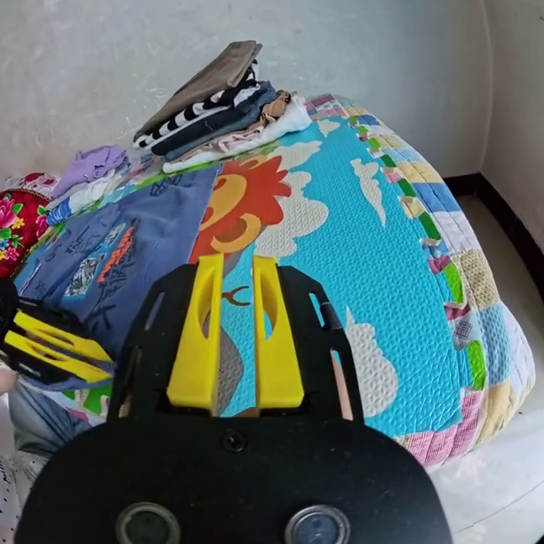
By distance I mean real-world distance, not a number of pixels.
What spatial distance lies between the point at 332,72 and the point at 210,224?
2.675 ft

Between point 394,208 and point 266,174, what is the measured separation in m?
0.26

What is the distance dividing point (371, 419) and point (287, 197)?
0.33 m

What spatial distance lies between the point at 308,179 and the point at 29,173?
1741mm

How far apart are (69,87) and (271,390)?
1.38m

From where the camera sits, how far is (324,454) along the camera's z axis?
0.05 metres

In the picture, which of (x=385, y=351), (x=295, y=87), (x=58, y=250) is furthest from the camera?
(x=295, y=87)

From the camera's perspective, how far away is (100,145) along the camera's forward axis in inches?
34.91

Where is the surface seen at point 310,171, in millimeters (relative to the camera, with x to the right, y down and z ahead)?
(76, -185, 415)

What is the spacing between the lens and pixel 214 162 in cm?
61.9

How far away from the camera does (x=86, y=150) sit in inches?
35.21

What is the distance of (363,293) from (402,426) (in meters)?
0.14

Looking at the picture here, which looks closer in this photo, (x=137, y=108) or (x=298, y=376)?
(x=298, y=376)

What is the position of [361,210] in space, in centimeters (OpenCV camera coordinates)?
(12.8, -8.3, 31.6)

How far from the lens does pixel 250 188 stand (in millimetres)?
438

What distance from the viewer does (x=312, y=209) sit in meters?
0.34

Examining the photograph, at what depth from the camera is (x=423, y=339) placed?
199 mm

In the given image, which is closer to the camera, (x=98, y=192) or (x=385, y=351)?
(x=385, y=351)

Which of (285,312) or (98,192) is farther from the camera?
(98,192)

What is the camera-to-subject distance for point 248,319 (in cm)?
26.6

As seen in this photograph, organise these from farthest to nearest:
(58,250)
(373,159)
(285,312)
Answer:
(58,250)
(373,159)
(285,312)

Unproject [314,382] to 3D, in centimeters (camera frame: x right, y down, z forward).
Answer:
(1.4, 3.3, 6.7)

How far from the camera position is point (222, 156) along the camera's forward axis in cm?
60.6
